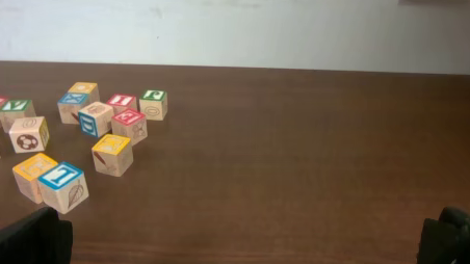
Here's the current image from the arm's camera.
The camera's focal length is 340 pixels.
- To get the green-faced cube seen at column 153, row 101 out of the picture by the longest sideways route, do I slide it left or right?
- right
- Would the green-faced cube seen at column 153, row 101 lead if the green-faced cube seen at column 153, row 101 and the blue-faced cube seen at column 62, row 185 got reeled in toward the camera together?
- no
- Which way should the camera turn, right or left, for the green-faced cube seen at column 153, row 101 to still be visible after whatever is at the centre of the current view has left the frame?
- left
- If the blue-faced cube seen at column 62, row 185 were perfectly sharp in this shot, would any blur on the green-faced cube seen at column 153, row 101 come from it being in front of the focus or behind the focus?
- behind the focus
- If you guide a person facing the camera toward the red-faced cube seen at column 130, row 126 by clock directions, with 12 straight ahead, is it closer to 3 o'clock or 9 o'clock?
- 3 o'clock
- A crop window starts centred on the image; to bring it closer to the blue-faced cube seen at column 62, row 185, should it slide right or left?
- left
